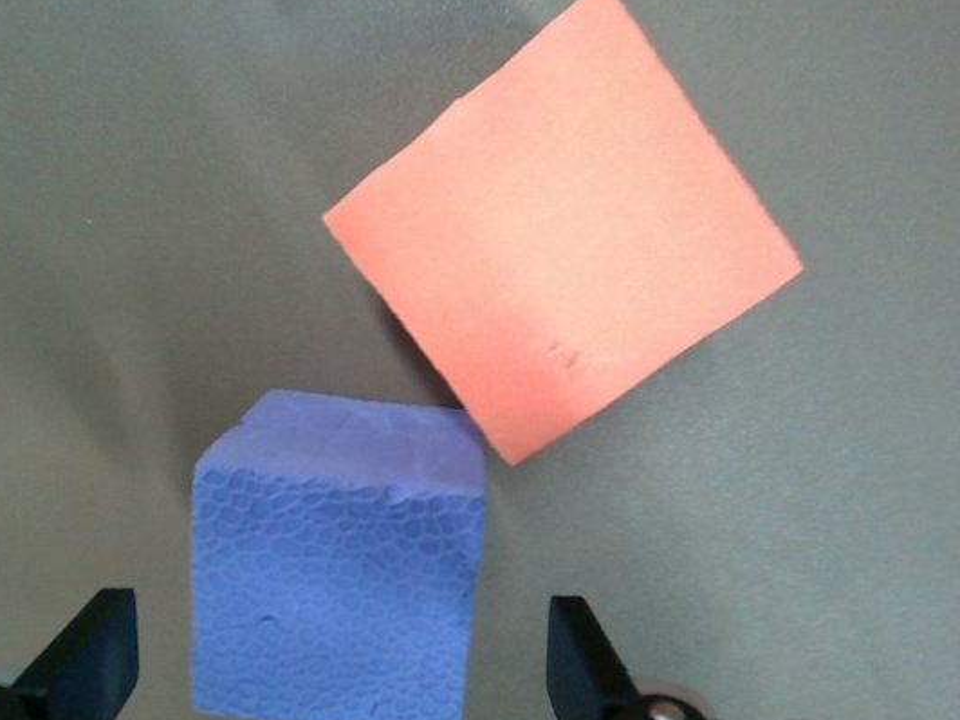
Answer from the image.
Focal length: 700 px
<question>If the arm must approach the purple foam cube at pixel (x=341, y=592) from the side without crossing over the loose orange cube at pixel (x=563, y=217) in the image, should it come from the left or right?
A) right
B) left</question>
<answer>B</answer>
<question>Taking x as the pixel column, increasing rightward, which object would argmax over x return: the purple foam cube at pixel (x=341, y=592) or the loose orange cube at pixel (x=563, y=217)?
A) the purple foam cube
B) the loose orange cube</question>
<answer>B</answer>
